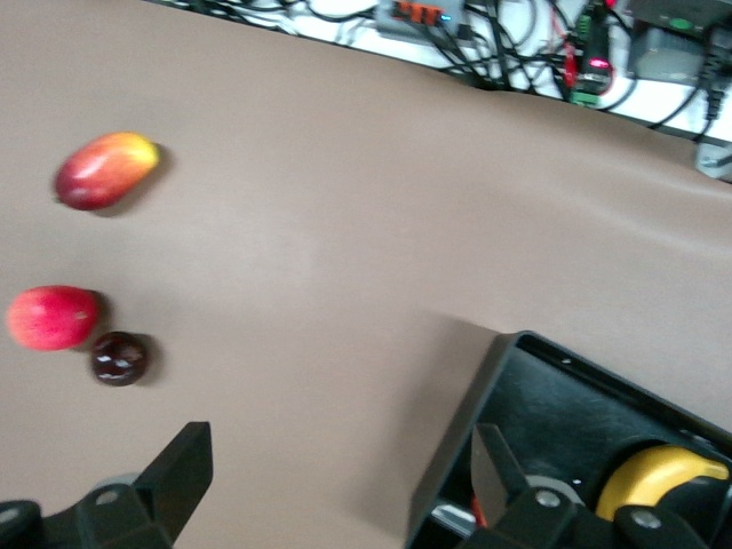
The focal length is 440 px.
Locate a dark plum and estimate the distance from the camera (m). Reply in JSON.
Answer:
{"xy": [120, 358], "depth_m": 0.474}

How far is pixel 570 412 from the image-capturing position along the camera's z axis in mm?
489

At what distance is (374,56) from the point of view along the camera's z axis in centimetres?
52.1

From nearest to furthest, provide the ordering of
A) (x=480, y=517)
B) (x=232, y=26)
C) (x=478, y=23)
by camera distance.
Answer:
(x=480, y=517) → (x=478, y=23) → (x=232, y=26)

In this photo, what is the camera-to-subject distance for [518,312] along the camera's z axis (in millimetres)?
498

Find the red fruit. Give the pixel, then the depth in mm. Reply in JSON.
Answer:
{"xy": [52, 318], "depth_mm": 464}

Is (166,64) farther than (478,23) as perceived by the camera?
Yes

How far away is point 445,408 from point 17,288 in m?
0.53

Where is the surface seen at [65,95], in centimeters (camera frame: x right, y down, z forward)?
(-37.4, -22.7, 54.1)

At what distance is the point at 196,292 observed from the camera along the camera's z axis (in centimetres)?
52.1

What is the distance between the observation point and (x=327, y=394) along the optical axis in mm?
507

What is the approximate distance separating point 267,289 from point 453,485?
30.6 centimetres

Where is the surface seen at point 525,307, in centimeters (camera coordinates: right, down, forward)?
(17.5, 3.1, 49.8)

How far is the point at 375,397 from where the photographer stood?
504mm

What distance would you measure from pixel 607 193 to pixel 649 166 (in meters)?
0.06

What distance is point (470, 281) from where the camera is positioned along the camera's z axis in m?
0.50

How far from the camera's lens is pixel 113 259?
1.736 ft

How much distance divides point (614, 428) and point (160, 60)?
683mm
